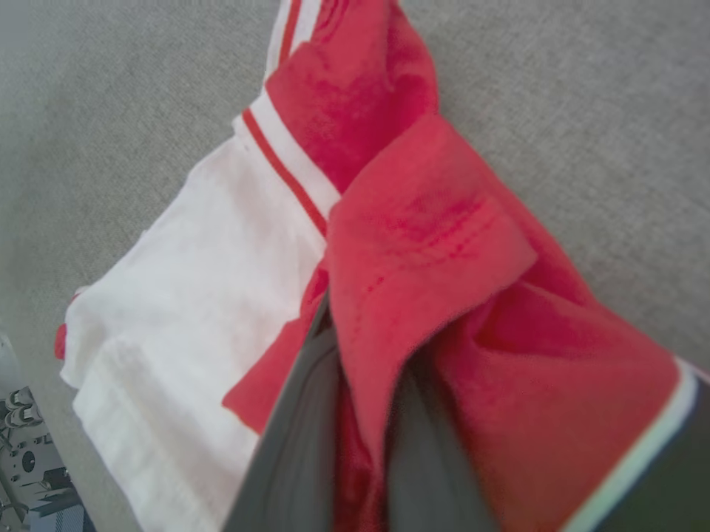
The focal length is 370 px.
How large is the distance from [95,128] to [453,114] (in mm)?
153

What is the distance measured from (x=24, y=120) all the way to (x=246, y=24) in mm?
132

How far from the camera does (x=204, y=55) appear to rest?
0.463ft

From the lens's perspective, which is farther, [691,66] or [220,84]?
[220,84]

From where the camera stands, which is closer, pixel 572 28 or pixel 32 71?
pixel 572 28

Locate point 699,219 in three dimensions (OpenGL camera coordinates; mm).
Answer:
(83, 11, -84)

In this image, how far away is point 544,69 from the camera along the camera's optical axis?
0.101m

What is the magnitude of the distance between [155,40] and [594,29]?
0.548 feet

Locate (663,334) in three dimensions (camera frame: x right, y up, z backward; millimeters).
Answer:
(72, -16, -82)

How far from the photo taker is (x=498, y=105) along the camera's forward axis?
10.2 cm

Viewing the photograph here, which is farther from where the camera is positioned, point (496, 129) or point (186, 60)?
point (186, 60)

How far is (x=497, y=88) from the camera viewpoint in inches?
4.08

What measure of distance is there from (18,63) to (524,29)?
24.8cm

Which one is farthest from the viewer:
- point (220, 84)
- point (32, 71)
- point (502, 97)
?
point (32, 71)

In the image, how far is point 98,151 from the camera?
153 mm

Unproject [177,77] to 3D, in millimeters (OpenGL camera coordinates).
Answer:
(-72, 77, -144)

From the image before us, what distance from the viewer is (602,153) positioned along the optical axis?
92 millimetres

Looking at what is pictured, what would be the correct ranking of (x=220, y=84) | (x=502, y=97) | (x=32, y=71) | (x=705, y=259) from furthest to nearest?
(x=32, y=71) > (x=220, y=84) > (x=502, y=97) > (x=705, y=259)

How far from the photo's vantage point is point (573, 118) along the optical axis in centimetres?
9.6

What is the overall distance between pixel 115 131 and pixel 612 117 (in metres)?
0.181

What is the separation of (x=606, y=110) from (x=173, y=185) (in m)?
0.146

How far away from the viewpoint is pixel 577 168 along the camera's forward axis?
0.307 feet

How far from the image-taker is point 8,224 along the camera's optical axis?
0.171 meters
